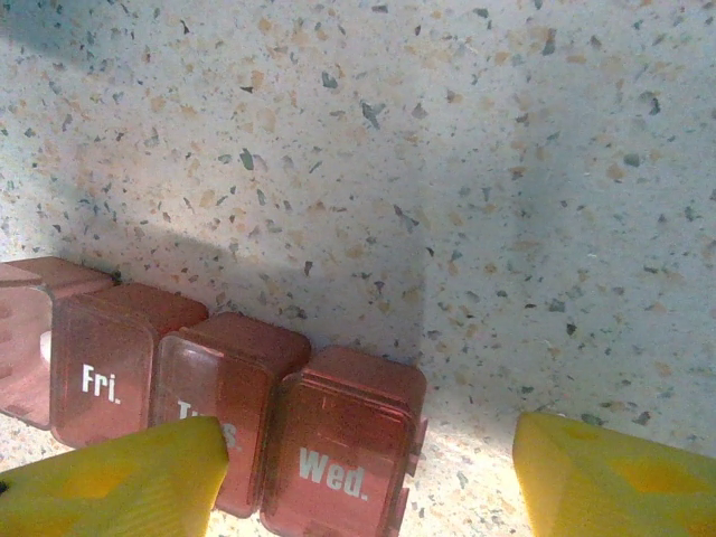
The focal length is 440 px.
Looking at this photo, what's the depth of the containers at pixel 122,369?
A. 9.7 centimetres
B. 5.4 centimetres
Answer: A
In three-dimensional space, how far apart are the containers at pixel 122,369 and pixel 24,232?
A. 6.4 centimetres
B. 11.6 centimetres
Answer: A
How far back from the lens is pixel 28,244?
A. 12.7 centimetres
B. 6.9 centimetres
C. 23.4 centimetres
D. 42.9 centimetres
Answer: A
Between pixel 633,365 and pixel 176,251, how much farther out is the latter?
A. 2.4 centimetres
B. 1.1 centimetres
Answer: A
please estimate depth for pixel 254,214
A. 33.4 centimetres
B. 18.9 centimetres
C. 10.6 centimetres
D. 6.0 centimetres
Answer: C
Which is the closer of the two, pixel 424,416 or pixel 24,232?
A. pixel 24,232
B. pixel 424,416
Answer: B
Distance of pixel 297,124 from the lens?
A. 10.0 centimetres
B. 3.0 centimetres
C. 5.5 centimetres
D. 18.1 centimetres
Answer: A
